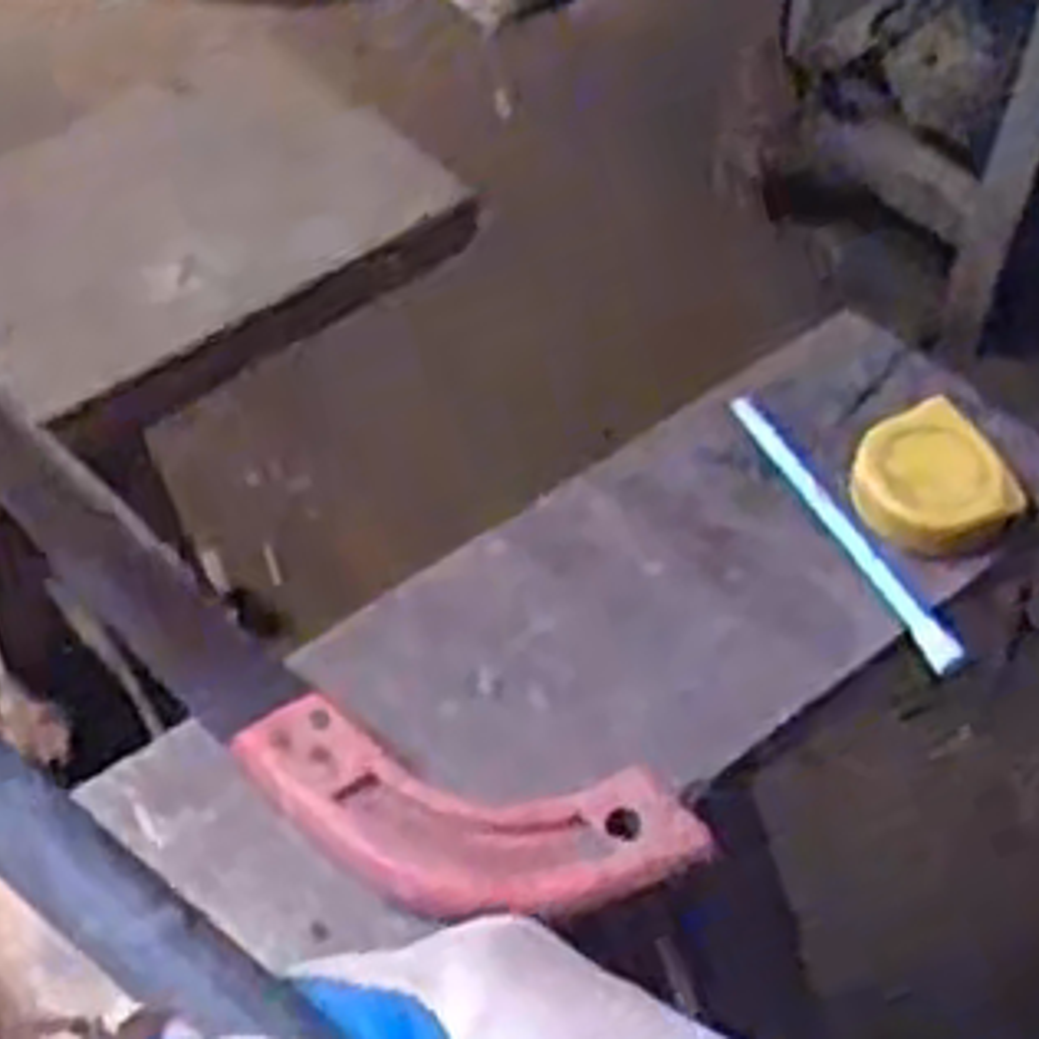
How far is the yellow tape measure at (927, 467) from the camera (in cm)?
72.2
